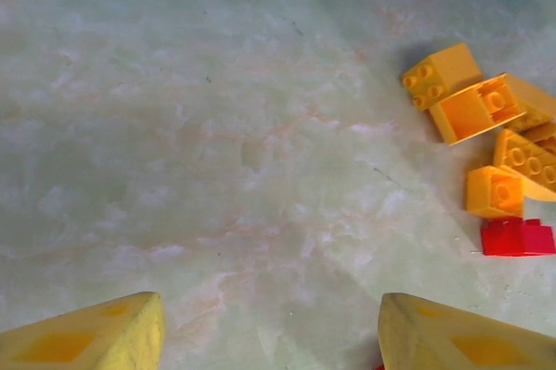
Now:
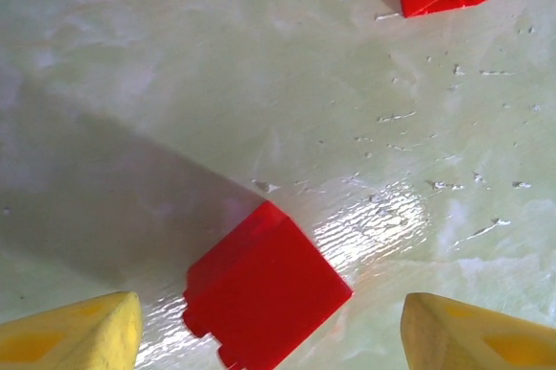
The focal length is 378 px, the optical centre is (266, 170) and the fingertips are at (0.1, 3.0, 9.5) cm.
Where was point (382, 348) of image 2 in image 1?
out of view
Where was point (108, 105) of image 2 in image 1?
[349, 268]
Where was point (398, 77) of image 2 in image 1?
[480, 285]
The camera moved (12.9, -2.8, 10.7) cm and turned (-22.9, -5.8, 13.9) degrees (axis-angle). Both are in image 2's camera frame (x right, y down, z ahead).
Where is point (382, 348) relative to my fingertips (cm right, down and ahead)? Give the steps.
In image 1: out of view, so can't triangulate
Depth by eye ≈ 14.9 cm
Right of the camera = (x − centre x) × depth / focal length = (382 − 266) × 14.9 / 378 = 4.6 cm
Down from the camera = (y − centre y) × depth / focal length = (348 − 170) × 14.9 / 378 = 7.0 cm
Offset = (right, down, depth) − fingertips = (4.6, 7.0, 14.9) − (0.1, 3.0, 9.5) = (4.5, 4.0, 5.4) cm
If I closed now, would that point be between the fingertips? no
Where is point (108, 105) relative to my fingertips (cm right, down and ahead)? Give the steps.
In image 1: (349, 268)
Lens distortion: small
With the camera's turn undone = (349, 268) rotated by (22.9, 5.8, -13.9) degrees = (392, 88)
Parallax in x = 392 − 108 = 284 px
Pixels from centre = 392 − 266 = 126 px
Depth = (focal length × move right − pixels from centre × move ahead) / parallax = (378 × 12.9 − 126 × 10.7) / 284 = (4876.2 − 1348.2) / 284 = 3528 / 284 = 12.4 cm
Right of the camera = (x − centre x) × depth / focal length = (108 − 266) × 12.4 / 378 = -5.2 cm
Down from the camera = (y − centre y) × depth / focal length = (105 − 170) × 12.4 / 378 = -2.1 cm
Offset = (right, down, depth) − fingertips = (-5.2, -2.1, 12.4) − (0.1, 3.0, 9.5) = (-5.3, -5.1, 2.9) cm
If I closed now, would that point be between the fingertips? no
